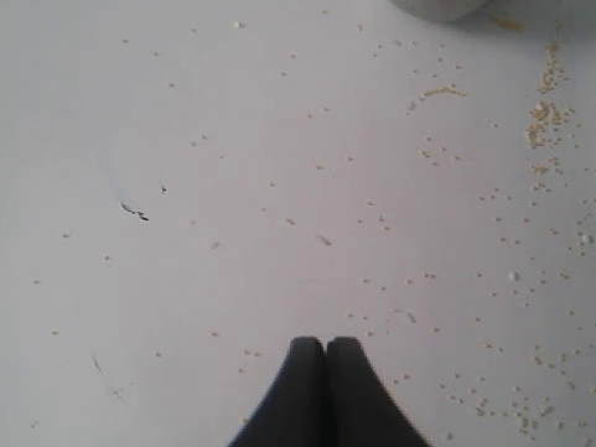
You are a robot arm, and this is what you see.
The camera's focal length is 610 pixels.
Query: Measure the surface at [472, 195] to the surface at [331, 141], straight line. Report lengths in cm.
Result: 7.4 cm
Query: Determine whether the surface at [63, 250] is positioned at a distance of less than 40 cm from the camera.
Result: yes
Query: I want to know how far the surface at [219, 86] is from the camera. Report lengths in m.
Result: 0.300 m
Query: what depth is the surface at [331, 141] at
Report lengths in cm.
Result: 29.8 cm
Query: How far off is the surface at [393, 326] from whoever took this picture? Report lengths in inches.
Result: 11.2 in
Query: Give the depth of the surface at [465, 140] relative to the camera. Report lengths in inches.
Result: 11.8 in
